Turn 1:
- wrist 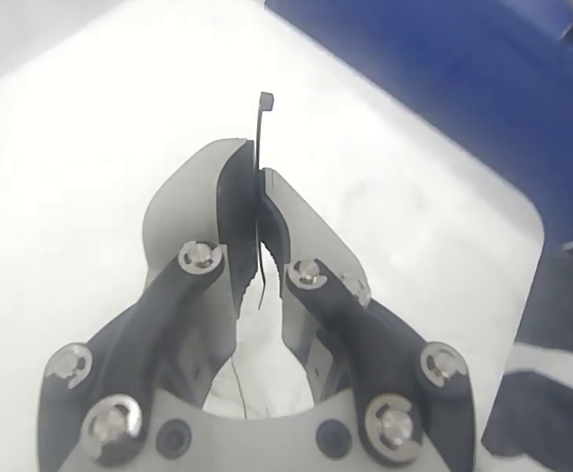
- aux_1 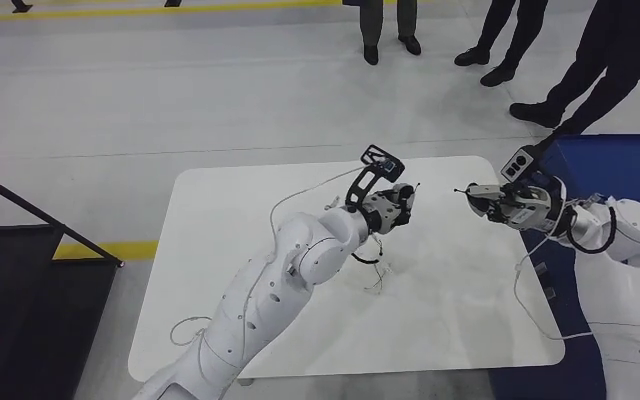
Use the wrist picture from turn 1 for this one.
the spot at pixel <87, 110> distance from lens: 374 millimeters
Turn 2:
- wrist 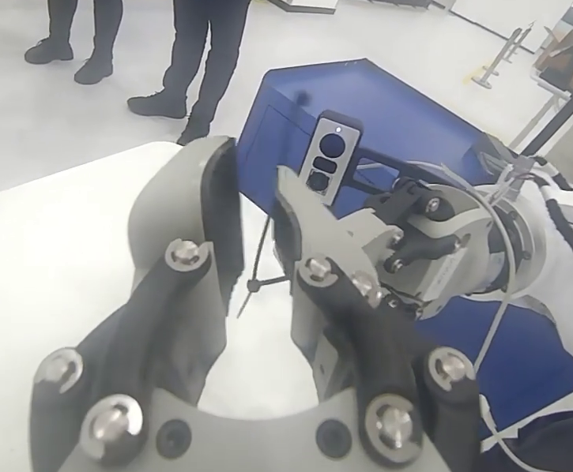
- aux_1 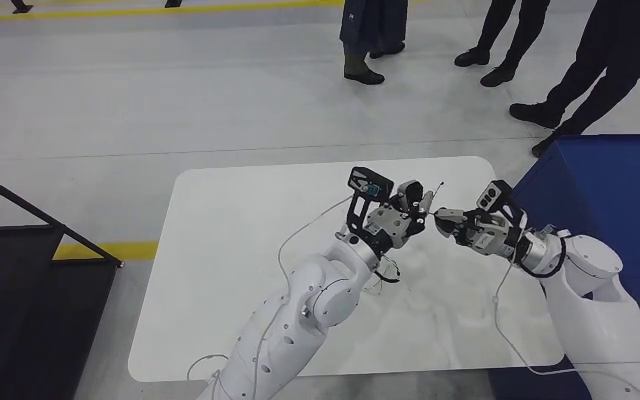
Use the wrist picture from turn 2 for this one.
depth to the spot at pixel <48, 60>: 1807 millimeters
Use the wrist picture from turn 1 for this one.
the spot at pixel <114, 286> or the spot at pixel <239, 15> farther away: The spot at pixel <239, 15>
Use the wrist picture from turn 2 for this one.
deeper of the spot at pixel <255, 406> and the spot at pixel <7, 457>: The spot at pixel <255, 406>
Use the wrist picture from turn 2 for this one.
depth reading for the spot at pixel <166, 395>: 69 millimeters
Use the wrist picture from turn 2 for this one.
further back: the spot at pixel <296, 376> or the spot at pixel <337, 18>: The spot at pixel <337, 18>
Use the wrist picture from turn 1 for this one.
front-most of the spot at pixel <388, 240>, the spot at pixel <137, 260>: The spot at pixel <137, 260>
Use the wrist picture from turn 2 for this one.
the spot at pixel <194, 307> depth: 87 millimeters
